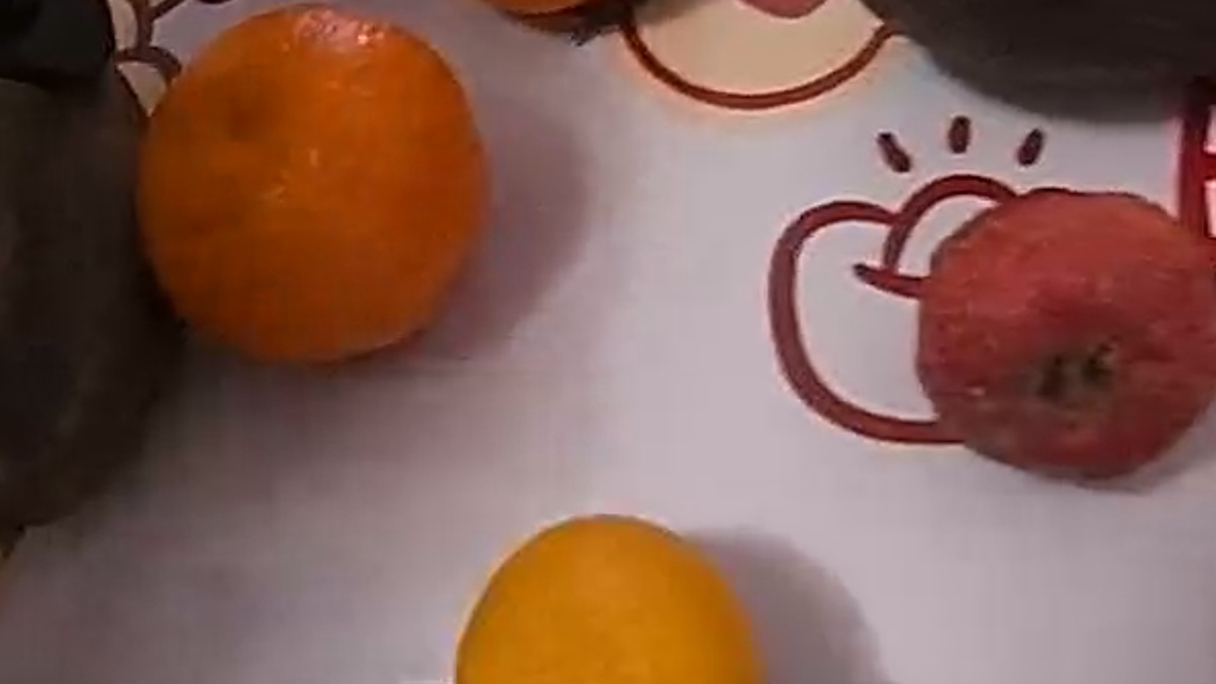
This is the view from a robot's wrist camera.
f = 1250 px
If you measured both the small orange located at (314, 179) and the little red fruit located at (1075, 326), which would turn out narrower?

little red fruit

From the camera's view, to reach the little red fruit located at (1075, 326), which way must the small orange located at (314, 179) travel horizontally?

right

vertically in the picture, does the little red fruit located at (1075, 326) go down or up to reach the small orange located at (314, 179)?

up

